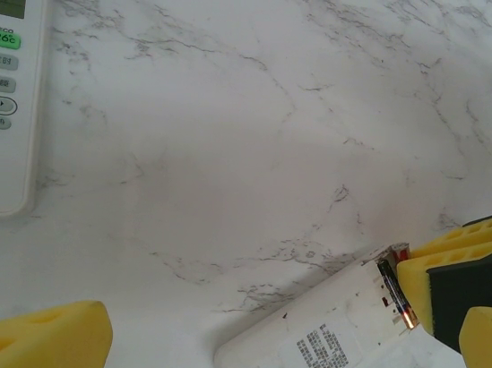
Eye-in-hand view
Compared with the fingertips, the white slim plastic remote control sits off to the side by 118mm to the left.
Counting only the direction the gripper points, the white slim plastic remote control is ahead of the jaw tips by 106mm.
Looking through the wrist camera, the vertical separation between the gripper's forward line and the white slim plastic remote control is 72mm up.
